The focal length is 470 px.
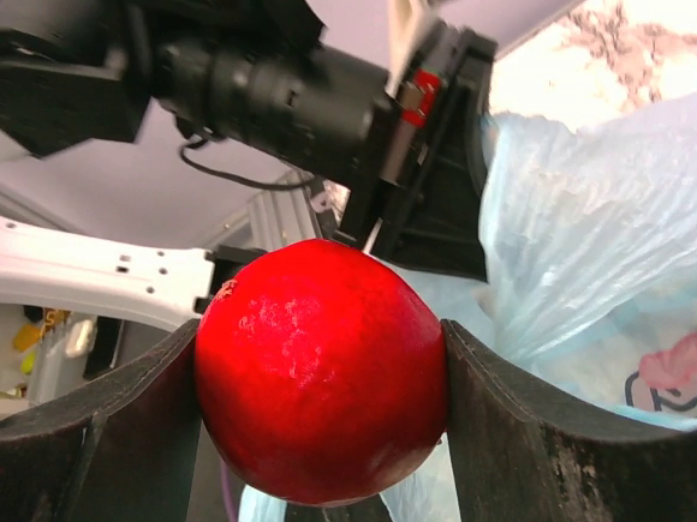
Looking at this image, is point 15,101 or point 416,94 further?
point 15,101

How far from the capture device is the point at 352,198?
20.8 cm

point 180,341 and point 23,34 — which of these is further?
point 23,34

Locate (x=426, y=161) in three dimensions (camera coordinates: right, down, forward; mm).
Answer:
(32, -41, 196)

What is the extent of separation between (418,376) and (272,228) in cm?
54.5

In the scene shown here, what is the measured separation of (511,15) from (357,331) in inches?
23.86

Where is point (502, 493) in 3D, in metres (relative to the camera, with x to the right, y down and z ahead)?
(0.029, 0.043, 0.086)

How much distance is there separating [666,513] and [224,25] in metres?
0.203

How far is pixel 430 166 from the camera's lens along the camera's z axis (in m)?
0.199

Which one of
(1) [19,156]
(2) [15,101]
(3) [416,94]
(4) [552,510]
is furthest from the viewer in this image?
(1) [19,156]

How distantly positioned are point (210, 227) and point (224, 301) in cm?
61.8

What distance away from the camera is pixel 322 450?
10.9 centimetres

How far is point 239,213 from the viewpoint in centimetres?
69.5

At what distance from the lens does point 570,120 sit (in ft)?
1.517

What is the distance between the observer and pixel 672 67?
42.9 cm

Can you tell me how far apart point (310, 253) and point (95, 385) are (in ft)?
0.198

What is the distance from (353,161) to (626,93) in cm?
37.4

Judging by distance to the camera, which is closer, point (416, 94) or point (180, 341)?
point (180, 341)

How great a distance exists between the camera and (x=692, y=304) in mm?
324

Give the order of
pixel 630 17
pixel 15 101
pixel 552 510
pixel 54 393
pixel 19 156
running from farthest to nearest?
1. pixel 54 393
2. pixel 630 17
3. pixel 19 156
4. pixel 15 101
5. pixel 552 510

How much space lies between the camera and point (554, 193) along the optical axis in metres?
0.205

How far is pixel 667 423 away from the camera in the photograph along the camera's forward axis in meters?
0.298

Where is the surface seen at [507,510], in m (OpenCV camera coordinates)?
(0.029, 0.045, 0.084)
